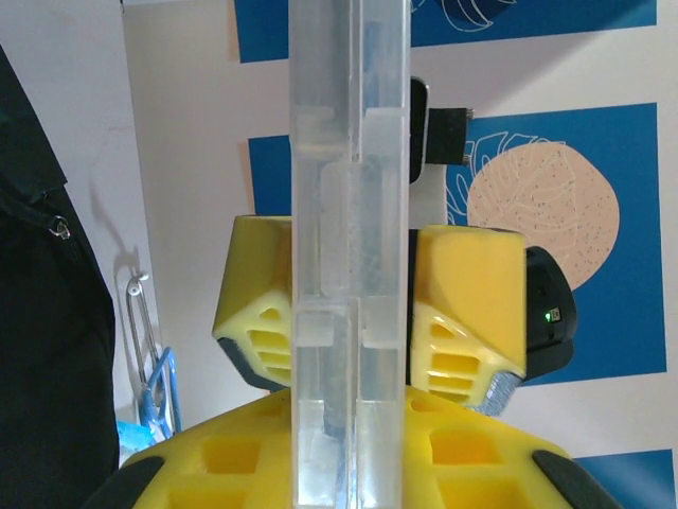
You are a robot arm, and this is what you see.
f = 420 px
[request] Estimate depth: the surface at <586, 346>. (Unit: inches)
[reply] 25.7 in or so.
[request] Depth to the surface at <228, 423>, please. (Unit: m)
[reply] About 0.075 m.
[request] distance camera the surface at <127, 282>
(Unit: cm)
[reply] Maybe 47.3 cm.
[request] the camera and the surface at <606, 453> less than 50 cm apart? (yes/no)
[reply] No.
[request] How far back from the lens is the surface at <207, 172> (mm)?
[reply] Roughly 618 mm from the viewpoint.
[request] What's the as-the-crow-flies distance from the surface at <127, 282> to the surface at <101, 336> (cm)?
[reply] I'd say 19.6 cm.
